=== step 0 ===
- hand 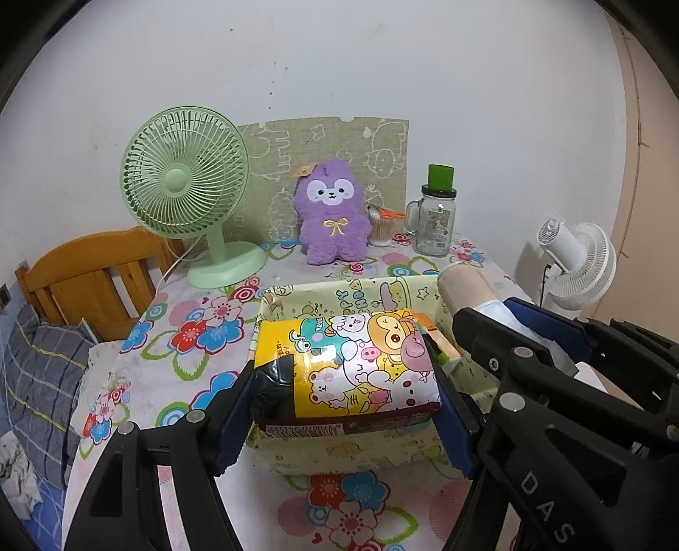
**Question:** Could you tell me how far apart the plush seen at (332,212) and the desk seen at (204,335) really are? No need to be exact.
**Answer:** approx. 12 inches

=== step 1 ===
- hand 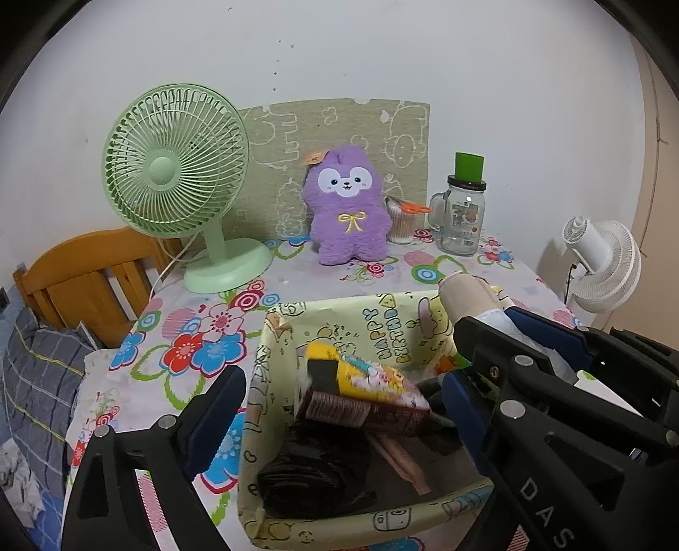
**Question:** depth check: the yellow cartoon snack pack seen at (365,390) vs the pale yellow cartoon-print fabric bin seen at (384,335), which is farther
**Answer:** the pale yellow cartoon-print fabric bin

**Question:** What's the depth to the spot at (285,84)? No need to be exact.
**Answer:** approx. 14 inches

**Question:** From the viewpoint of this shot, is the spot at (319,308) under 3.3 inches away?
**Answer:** no

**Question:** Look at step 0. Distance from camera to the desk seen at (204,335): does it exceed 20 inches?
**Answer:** no

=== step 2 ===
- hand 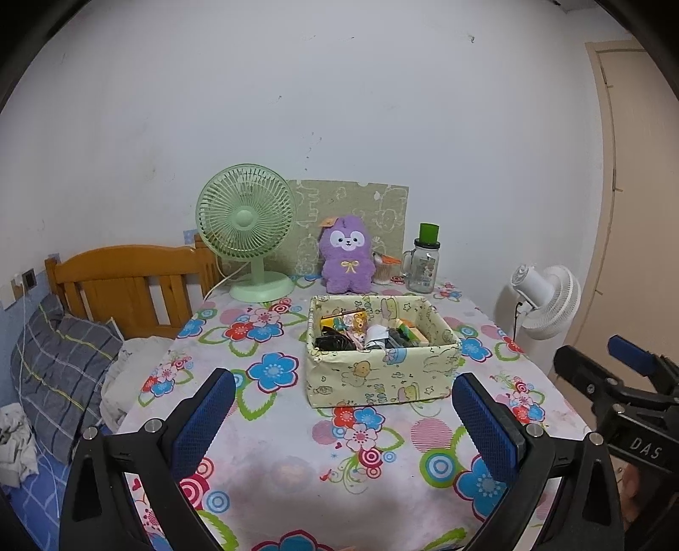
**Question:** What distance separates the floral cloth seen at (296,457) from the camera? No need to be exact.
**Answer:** approx. 10 inches

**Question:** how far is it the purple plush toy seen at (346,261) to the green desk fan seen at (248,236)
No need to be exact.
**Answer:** approx. 10 inches

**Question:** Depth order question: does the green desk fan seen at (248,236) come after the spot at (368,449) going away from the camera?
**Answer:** yes

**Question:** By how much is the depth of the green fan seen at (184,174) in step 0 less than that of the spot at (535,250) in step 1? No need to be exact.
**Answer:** 13 inches

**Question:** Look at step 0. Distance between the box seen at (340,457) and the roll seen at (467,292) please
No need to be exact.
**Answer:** approx. 5 inches

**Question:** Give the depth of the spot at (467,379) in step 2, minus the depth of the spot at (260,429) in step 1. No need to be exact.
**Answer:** -1 inch

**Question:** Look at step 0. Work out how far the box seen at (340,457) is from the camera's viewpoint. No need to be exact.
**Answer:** approx. 6 inches

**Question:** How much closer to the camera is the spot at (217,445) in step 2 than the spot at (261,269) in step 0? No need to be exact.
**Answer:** 9 inches

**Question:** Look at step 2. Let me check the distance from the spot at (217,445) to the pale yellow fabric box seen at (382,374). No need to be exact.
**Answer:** approx. 9 inches

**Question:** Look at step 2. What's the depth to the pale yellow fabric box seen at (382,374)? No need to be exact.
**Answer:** approx. 12 inches

